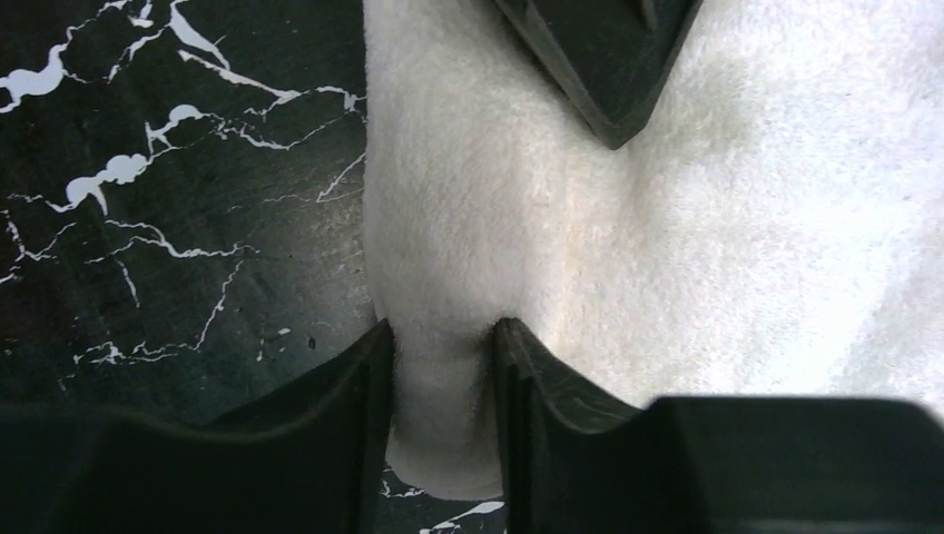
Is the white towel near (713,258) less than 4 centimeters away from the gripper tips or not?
no
